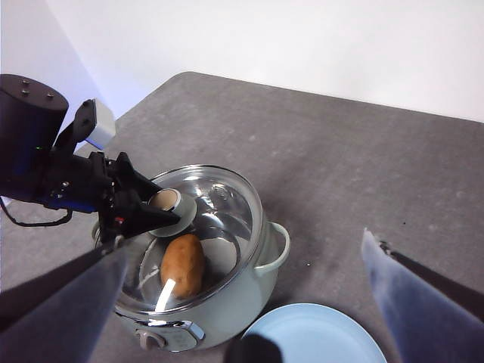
Estimate the gripper-frame move that brings the fingertips to the steamer at <228, 310>. 24 millimetres to the left, 232 millimetres down and 222 millimetres forward
Estimate the gripper-frame move that brings the fingertips to the plate at <318, 336>. 94 millimetres to the right, 288 millimetres down and 236 millimetres forward
Estimate the gripper-frame move that brings the fingertips to the potato at <182, 265>. 89 millimetres to the left, 204 millimetres down and 278 millimetres forward
Moving forward 900 millimetres along where it's aimed, does the hand stay short of the lid at <220, 205>? no
